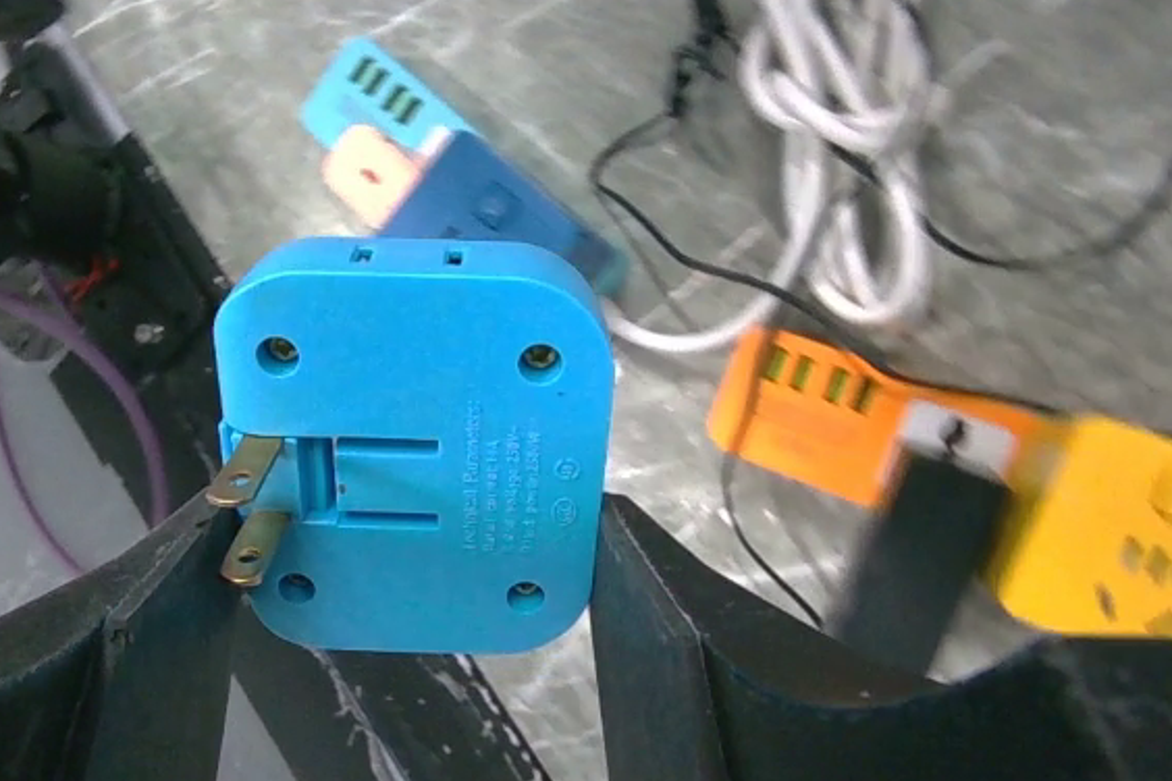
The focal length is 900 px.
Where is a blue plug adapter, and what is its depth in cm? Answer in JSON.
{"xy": [412, 354], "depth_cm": 12.2}
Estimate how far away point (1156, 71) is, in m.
0.304
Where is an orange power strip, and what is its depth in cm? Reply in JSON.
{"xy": [834, 420], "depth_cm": 31.8}
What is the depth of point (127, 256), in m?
0.475
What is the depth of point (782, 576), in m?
0.357
